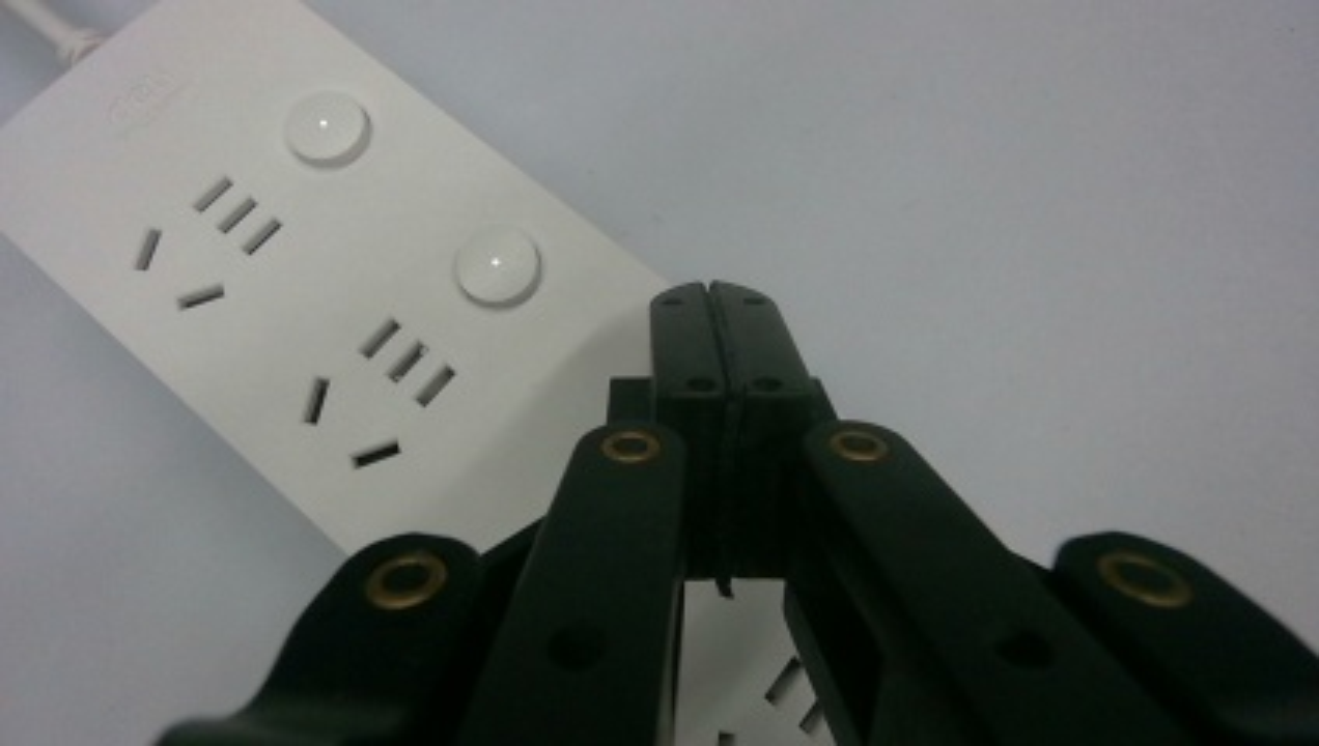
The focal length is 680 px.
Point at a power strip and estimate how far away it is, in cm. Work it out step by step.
Location: (381, 309)
Edge pixels: (199, 414), (437, 111)
Size in pixels = √((437 - 199)² + (414 - 111)²) = 385 px
Physical size ≈ 6.8 cm
Distance from the camera = focal length × physical size / size in pixels = 680 × 6.8 / 385 = 12.0 cm
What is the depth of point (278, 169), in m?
0.123
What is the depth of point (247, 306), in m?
0.116
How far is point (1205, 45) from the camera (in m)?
0.171
